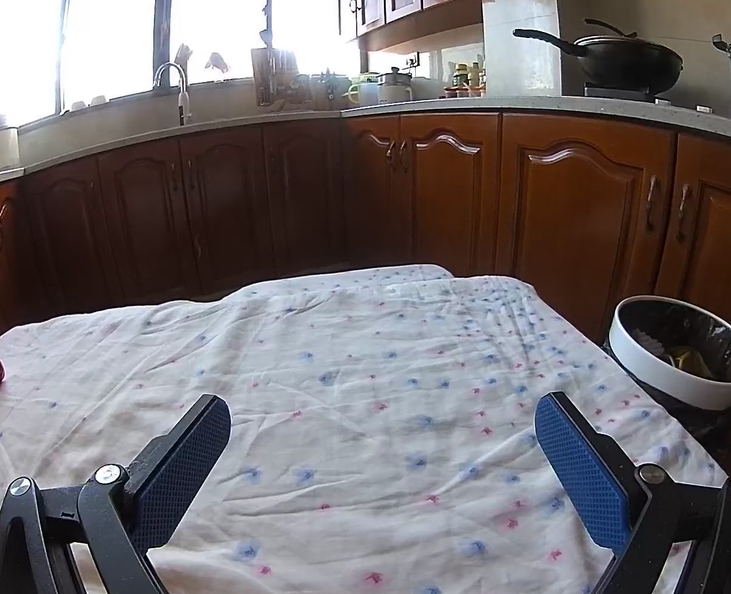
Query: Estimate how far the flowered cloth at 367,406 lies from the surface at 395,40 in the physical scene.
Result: about 2172 mm
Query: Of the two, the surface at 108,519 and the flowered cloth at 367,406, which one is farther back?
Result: the flowered cloth at 367,406
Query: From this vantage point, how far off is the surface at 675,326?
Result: about 364 mm
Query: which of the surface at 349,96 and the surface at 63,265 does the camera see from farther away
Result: the surface at 349,96
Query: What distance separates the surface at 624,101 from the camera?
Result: about 519 mm
